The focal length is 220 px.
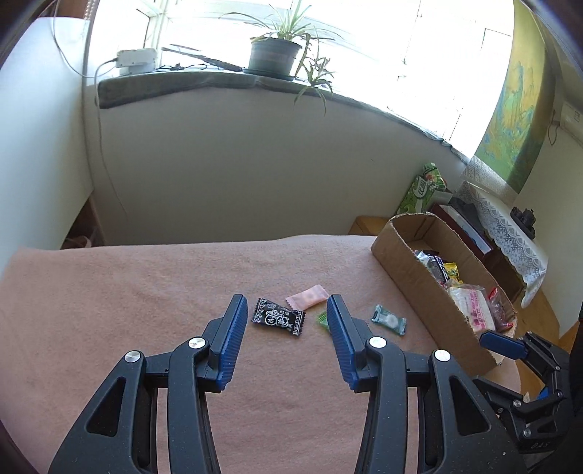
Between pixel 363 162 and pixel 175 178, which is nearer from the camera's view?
pixel 175 178

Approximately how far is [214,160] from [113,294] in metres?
0.46

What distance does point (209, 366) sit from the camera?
64mm

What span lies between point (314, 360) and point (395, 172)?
2.653 ft

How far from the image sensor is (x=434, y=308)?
0.736 feet

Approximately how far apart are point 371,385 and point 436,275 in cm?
30.9

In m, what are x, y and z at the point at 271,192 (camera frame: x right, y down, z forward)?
(-0.051, -0.155, 0.686)

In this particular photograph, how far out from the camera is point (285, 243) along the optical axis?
0.30 metres

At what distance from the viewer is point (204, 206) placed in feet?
2.11

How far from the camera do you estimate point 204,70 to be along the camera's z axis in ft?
1.28

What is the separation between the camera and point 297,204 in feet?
2.47

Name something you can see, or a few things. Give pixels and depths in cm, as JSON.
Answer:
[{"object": "potted plant", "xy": [277, 55], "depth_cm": 41.8}, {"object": "cardboard box", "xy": [408, 270], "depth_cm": 25.7}]

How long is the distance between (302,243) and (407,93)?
1729 mm

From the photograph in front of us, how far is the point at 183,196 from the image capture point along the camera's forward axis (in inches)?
23.44

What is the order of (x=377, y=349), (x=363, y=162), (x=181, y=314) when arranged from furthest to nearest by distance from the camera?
(x=363, y=162), (x=181, y=314), (x=377, y=349)

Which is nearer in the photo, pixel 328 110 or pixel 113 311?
pixel 113 311

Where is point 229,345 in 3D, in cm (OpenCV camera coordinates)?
(-2.1, 3.8, 7.4)

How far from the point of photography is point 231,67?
64.9cm
